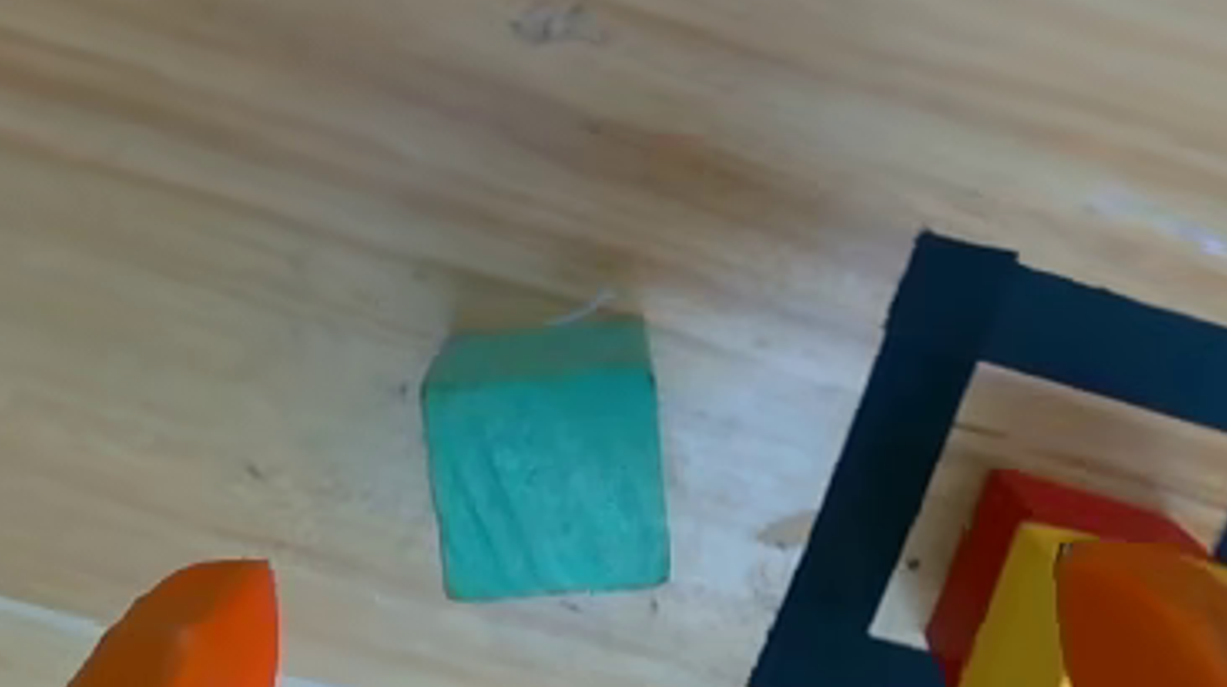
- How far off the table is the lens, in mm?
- The camera is at 258 millimeters.
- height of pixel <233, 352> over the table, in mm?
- It's 0 millimeters up.
